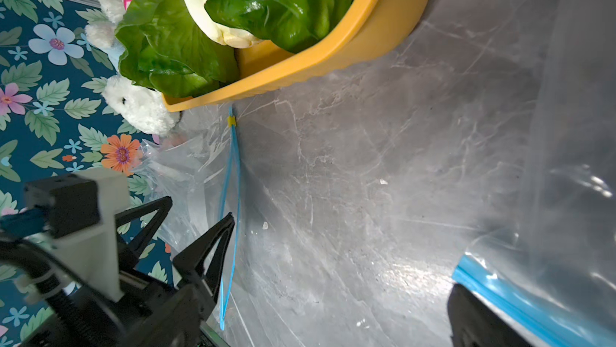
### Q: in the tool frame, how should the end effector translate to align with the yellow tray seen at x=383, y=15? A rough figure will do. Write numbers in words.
Three centimetres to the right, nine centimetres up.

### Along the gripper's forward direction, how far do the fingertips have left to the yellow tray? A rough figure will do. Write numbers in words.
Seven centimetres.

